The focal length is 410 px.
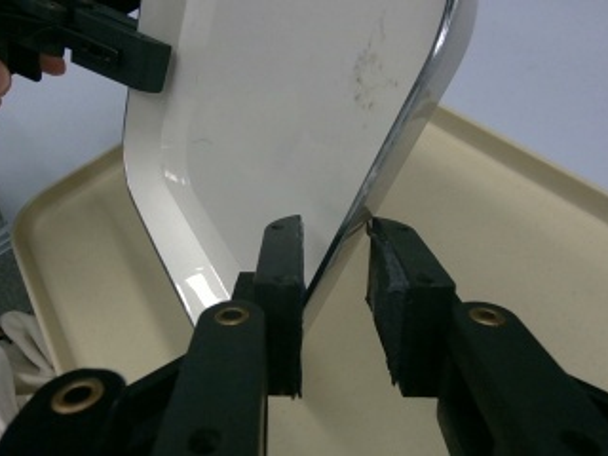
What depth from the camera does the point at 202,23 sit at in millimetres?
176

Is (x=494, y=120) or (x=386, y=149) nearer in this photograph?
(x=386, y=149)

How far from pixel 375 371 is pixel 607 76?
24.7 cm

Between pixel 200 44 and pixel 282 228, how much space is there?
119mm

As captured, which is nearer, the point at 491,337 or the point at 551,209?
the point at 491,337

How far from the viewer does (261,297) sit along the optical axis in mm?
73

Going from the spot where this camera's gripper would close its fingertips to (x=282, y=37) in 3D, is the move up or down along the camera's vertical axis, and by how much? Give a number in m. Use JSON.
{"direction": "up", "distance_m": 0.070}

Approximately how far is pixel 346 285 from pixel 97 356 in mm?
136

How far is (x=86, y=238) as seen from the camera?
26.7 cm

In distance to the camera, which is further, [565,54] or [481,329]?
[565,54]

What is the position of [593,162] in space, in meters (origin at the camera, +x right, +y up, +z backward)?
(0.163, 0.037, -0.232)

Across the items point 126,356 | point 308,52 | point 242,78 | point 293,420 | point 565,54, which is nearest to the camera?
point 308,52

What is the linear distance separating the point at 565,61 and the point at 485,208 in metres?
0.15

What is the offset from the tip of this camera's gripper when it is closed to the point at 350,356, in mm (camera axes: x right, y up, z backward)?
(14, -53, -80)

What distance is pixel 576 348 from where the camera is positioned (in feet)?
0.58

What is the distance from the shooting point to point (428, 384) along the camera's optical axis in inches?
3.06

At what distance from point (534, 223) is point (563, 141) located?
67mm

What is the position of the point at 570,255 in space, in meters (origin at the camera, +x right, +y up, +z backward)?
(0.130, -0.013, -0.200)

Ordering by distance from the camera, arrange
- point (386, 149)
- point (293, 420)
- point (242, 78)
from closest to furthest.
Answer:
point (386, 149)
point (242, 78)
point (293, 420)

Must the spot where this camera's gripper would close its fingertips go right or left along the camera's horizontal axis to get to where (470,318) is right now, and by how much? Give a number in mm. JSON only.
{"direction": "right", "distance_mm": 20}

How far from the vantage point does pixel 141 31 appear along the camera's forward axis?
182 mm

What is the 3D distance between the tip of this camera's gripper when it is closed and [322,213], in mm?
11

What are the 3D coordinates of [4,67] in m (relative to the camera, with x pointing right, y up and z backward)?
(-0.128, 0.069, -0.175)

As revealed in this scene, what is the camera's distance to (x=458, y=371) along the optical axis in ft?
0.23

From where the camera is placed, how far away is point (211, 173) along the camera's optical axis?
175 millimetres

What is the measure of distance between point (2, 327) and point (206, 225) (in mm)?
241

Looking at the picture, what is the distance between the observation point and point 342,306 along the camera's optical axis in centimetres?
20.7
